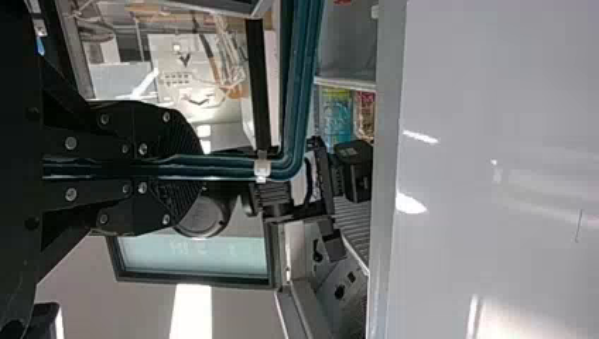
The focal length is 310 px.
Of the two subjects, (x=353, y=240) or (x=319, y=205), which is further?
(x=353, y=240)

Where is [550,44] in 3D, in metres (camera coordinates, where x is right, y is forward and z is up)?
(0.218, 0.264, 0.108)

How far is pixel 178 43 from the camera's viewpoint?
73.3 centimetres

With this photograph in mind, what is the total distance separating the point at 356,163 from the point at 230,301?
1420mm

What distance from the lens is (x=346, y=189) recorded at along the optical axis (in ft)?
1.260

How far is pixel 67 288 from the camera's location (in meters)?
1.532

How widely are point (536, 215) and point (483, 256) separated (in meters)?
0.068

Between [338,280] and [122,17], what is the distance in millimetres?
841

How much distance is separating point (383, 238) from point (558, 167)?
0.188 meters

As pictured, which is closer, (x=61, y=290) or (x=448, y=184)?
(x=448, y=184)

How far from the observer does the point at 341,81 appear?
0.461 metres

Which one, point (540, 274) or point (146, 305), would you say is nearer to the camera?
point (540, 274)

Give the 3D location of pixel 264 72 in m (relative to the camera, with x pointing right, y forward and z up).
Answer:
(-0.079, 0.695, 0.217)

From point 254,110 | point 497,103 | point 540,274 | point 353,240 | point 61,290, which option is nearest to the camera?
point 497,103

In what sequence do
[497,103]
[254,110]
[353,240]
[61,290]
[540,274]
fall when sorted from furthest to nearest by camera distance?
[61,290] → [254,110] → [353,240] → [540,274] → [497,103]

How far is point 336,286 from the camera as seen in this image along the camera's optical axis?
805 mm

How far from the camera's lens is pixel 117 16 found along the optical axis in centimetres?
71.7

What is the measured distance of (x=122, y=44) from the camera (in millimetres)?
733

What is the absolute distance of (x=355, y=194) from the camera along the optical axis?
0.375 m

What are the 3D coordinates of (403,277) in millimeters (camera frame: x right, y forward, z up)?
(108, 319, -115)

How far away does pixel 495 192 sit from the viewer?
0.302 m

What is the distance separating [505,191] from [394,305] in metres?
0.164

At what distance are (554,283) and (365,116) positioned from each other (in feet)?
1.097
